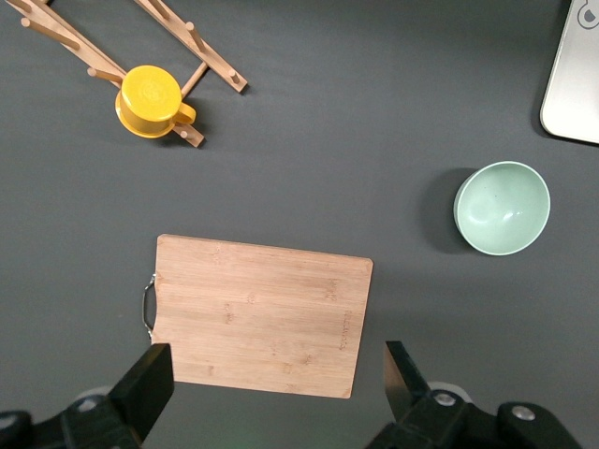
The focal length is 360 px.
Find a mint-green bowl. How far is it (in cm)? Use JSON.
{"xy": [502, 205], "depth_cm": 55.7}
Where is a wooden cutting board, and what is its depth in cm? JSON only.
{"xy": [255, 317], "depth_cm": 57.3}
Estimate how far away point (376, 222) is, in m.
0.567
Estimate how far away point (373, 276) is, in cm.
58.0
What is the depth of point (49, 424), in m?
0.104
